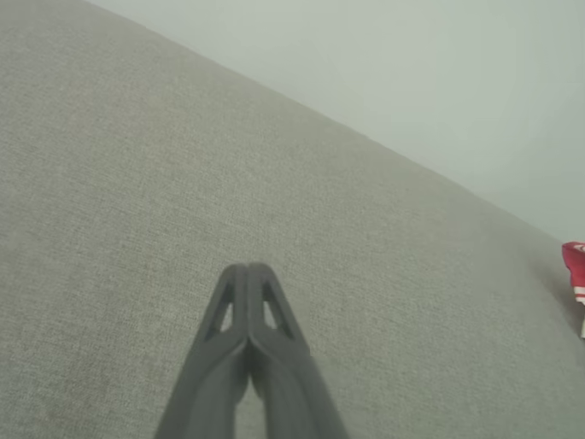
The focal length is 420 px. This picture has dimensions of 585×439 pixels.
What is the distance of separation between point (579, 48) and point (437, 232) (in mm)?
459

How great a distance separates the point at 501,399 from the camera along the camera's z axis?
296 millimetres

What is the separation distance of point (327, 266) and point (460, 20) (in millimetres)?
517

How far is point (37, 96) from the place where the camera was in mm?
274

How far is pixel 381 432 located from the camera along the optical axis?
0.758ft

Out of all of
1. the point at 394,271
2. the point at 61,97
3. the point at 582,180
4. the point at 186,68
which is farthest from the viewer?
the point at 582,180

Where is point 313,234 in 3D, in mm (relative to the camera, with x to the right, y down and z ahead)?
(16, 12, 311)

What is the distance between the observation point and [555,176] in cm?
77.9

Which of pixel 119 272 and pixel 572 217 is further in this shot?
pixel 572 217

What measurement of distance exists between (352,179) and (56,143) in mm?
256

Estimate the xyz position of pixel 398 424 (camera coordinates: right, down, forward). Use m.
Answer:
(0.062, 0.119, 0.240)

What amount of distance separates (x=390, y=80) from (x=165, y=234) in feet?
1.805

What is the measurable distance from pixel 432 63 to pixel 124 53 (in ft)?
1.571

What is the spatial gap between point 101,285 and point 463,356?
24.9 centimetres

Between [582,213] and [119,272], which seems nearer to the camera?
[119,272]

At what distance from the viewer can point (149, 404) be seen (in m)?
0.179

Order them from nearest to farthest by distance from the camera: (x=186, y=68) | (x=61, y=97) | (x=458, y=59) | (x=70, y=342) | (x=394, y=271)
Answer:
(x=70, y=342), (x=61, y=97), (x=394, y=271), (x=186, y=68), (x=458, y=59)

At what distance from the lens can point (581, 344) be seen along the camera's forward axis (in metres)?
0.405

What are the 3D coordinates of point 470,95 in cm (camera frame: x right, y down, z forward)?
(28.2, -19.7, 69.9)

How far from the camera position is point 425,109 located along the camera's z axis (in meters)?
0.715

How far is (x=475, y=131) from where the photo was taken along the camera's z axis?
0.735 m

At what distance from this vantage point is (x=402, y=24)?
0.639 metres

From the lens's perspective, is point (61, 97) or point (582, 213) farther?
point (582, 213)
